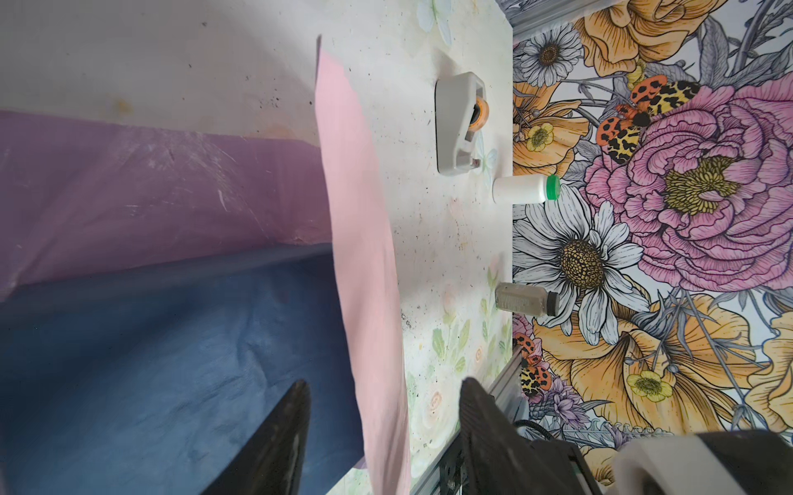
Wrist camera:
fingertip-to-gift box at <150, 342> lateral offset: left: 3.2 inches
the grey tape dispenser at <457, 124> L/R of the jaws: right
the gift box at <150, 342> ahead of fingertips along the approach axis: 0.5 inches
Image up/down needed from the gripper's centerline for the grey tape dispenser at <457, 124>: up
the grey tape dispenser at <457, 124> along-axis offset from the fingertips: 12.7 inches
